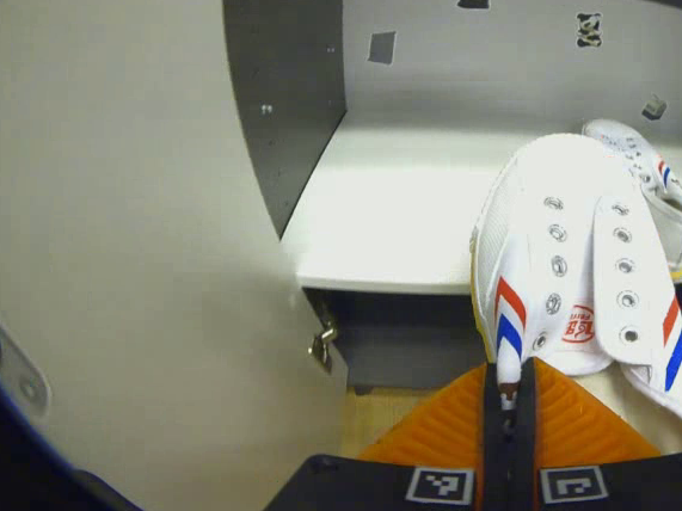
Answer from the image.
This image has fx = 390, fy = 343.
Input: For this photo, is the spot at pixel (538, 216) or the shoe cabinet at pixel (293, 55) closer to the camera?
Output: spot at pixel (538, 216)
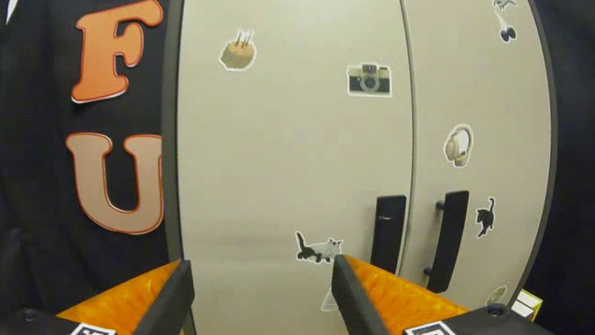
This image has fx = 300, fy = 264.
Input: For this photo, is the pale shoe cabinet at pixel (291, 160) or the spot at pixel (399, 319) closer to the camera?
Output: spot at pixel (399, 319)
